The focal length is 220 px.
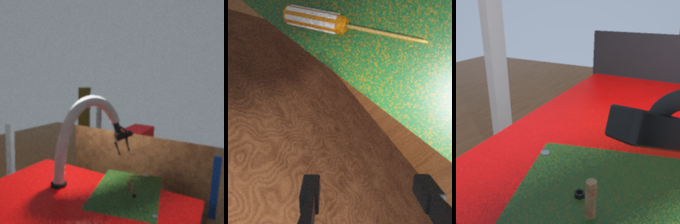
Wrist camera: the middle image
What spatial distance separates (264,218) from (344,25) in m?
0.303

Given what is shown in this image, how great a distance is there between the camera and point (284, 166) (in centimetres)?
44.2

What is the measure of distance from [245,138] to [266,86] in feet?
0.664

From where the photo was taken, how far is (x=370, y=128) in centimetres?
101.0

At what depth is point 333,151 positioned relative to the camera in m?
0.629

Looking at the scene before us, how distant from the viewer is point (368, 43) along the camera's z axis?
0.245 m

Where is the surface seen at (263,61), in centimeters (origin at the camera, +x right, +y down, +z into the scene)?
(-22.5, -14.8, 64.3)

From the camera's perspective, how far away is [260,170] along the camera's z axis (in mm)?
391

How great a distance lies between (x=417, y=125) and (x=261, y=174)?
0.921 ft

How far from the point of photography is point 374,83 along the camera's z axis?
0.253 m

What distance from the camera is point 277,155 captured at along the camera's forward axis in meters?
0.448

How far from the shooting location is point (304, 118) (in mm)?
618

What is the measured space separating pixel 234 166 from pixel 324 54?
239 millimetres

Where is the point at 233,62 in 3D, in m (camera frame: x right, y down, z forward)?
(-0.259, -0.119, 0.525)

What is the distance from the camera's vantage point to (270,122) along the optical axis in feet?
1.621

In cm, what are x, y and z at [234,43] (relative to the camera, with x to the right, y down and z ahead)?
(-28.4, -18.7, 58.6)
